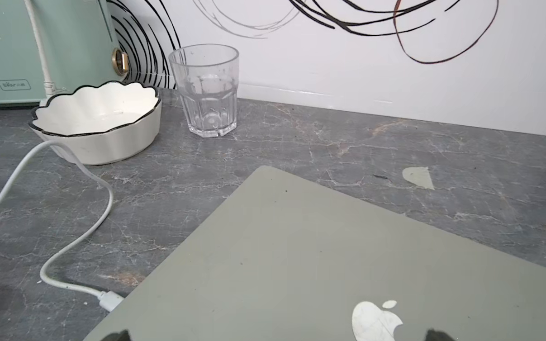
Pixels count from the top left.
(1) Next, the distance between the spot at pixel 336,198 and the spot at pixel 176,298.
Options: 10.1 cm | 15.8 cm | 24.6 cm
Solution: 15.8 cm
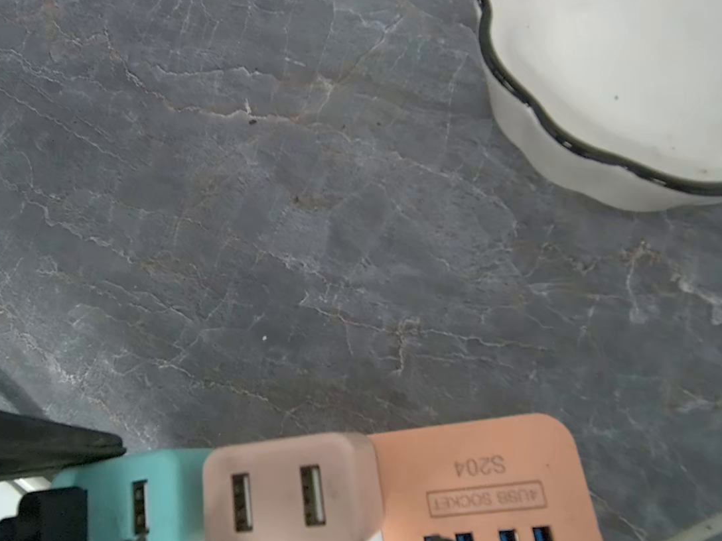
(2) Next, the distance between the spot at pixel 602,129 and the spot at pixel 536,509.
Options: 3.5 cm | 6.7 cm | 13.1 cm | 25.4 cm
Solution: 13.1 cm
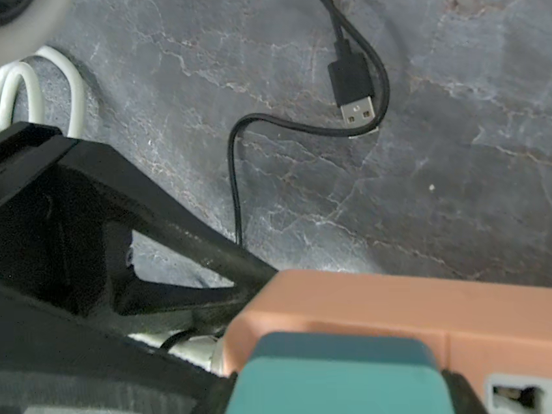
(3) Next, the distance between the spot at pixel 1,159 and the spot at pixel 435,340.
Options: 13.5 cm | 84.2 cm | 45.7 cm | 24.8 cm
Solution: 13.5 cm
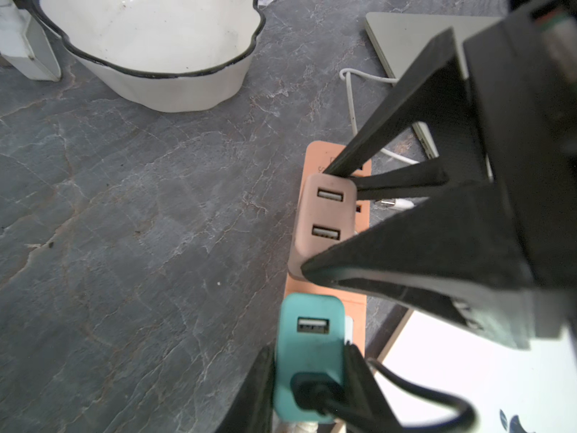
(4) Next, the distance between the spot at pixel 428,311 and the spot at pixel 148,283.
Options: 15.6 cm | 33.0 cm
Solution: 15.6 cm
